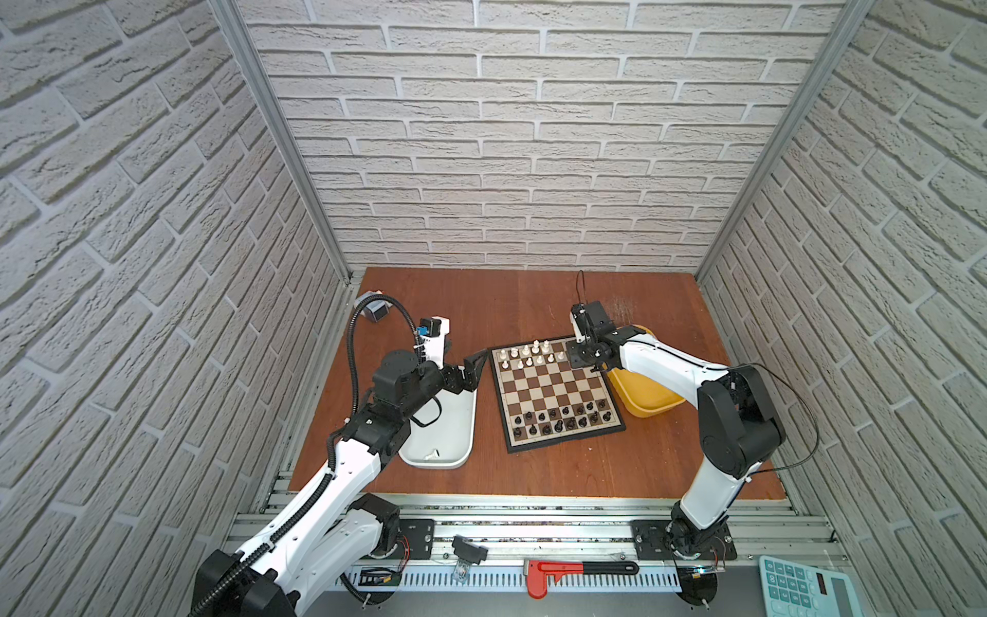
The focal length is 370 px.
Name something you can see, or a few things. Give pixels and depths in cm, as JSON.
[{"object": "small black bracket", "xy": [464, 549], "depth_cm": 72.9}, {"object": "teal calculator", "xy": [790, 588], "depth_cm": 70.1}, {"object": "red black clamp tool", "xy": [538, 572], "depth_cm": 70.6}]
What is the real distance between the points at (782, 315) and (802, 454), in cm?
32.4
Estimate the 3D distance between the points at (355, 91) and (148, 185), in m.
0.464
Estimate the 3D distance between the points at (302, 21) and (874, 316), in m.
1.232
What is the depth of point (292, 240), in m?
0.970
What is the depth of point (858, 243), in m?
0.718
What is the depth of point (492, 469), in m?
0.848
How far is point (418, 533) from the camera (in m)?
0.755
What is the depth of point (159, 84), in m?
0.584
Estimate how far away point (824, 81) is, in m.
0.803
